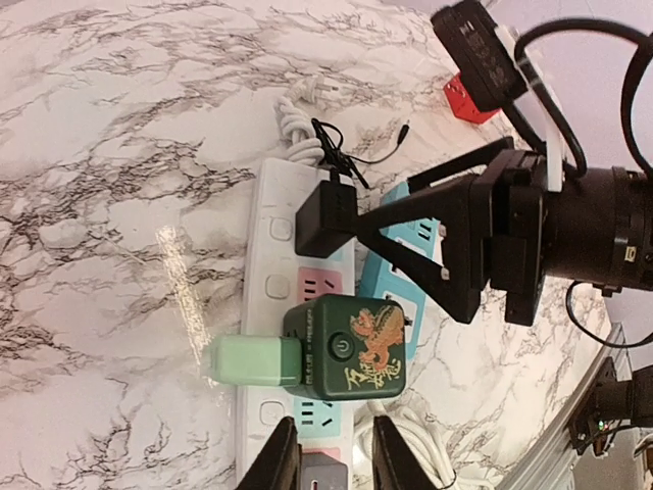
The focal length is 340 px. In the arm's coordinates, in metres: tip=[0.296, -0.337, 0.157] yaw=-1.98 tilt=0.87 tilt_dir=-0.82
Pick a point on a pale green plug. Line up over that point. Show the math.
Pale green plug: at (250, 360)
Going straight down, the gripper lands at: (252, 399)
Offset right in the image: about -0.010 m
Offset up in the image: about 0.023 m
Image right, in the arm's axes = (cos(yaw), sin(yaw)) = (cos(-1.98), sin(-1.98)) = (-0.398, -0.917)
Image up, in the arm's axes = (-sin(yaw), cos(yaw)) = (0.917, -0.398)
Move = offset right * image right + offset up * image up = -0.010 * (-0.398, -0.917) + 0.023 * (0.917, -0.398) = (0.025, 0.000) m
New position = tip + move = (0.296, -0.337) + (0.025, 0.000) = (0.321, -0.337) m
Distance to move = sqrt(0.025^2 + 0.000^2) = 0.025 m
Lined up before moving (within 0.02 m)? 0.025 >= 0.02, so no
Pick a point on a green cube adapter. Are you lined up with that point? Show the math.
Green cube adapter: at (352, 347)
Going straight down, the gripper lands at: (252, 399)
Offset right in the image: about 0.038 m
Offset up in the image: about 0.031 m
Image right, in the arm's axes = (cos(yaw), sin(yaw)) = (cos(-1.98), sin(-1.98)) = (-0.398, -0.917)
Image up, in the arm's axes = (-sin(yaw), cos(yaw)) = (0.917, -0.398)
Move = offset right * image right + offset up * image up = 0.038 * (-0.398, -0.917) + 0.031 * (0.917, -0.398) = (0.013, -0.047) m
New position = tip + move = (0.296, -0.337) + (0.013, -0.047) = (0.309, -0.384) m
Distance to move = sqrt(0.013^2 + (-0.047)^2) = 0.049 m
Lined up (within 0.02 m)? 0.049 >= 0.02, so no
